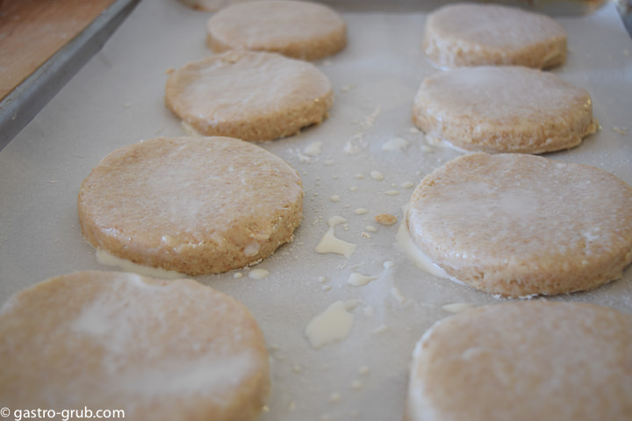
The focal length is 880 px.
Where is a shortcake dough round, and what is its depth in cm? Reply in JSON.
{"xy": [190, 203], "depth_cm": 29.0}
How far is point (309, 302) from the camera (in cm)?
27.2
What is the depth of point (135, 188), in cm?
29.8
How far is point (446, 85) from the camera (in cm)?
35.9
